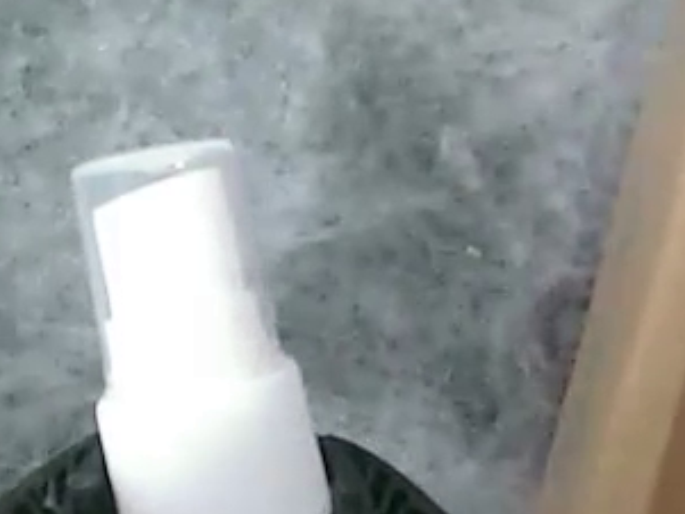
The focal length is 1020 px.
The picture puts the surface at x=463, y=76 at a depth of 0.154 m.
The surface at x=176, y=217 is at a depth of 0.119 m.
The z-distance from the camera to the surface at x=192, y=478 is 0.114 m.
